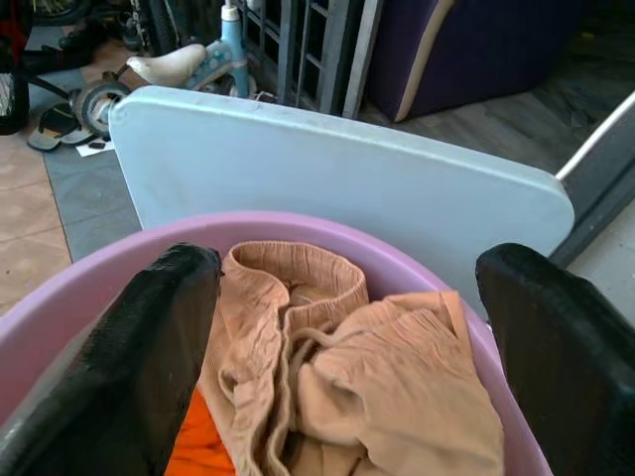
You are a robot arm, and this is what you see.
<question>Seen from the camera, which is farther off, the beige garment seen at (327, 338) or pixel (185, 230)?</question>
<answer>Pixel (185, 230)</answer>
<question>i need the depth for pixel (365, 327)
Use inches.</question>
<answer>9.2in</answer>
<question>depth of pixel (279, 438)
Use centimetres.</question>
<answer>19.3cm</answer>
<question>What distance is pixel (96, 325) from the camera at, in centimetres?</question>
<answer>6.5cm</answer>
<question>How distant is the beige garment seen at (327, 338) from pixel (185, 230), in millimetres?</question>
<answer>124mm</answer>
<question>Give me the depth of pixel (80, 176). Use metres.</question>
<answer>1.133m</answer>
